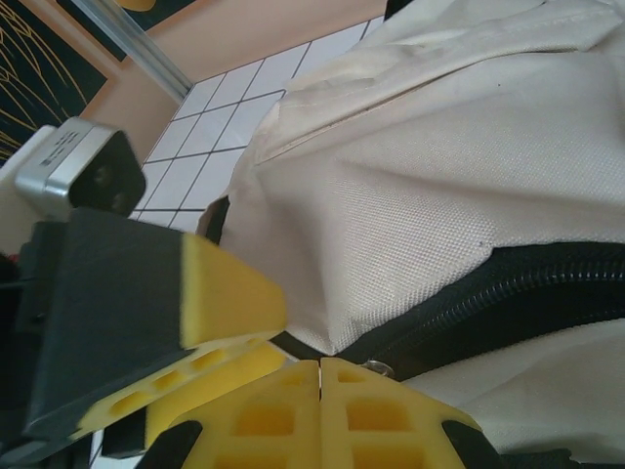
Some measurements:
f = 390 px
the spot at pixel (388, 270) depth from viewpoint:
137 millimeters
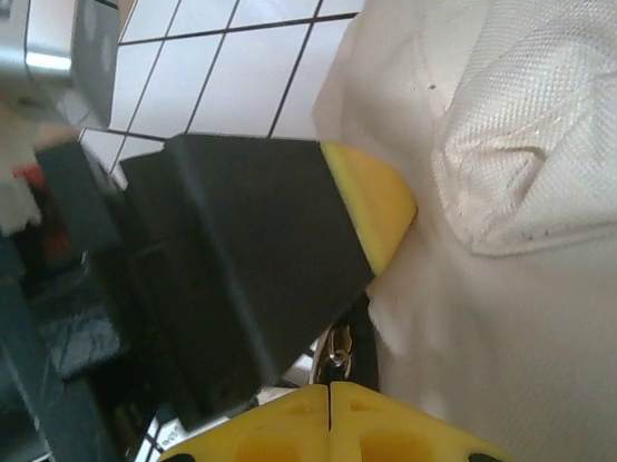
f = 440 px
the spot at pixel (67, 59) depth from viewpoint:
112 millimeters
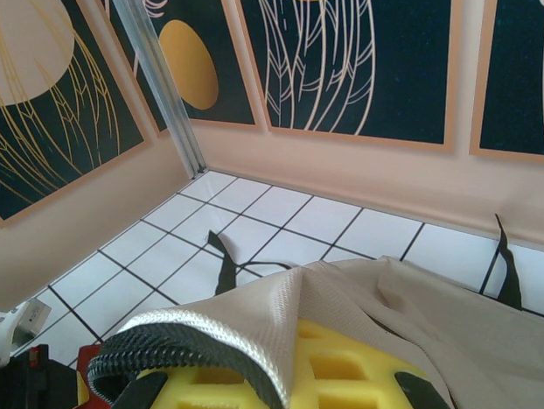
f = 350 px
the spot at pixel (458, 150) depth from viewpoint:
456 millimeters
